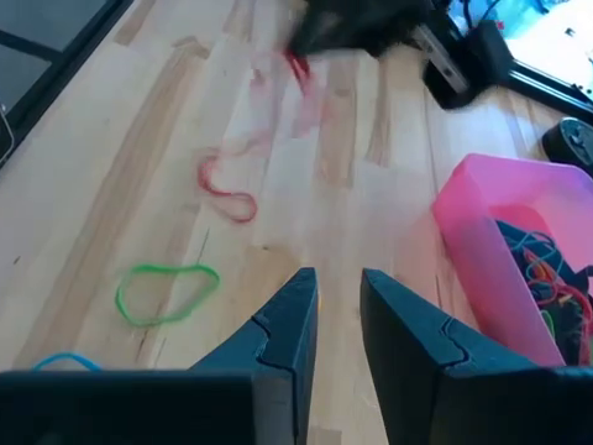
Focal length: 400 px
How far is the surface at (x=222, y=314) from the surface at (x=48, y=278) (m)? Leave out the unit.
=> 0.114
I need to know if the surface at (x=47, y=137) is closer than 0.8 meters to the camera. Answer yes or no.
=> Yes
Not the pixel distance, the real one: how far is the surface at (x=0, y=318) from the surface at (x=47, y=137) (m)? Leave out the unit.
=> 0.145
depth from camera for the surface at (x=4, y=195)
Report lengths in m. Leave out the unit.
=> 0.282
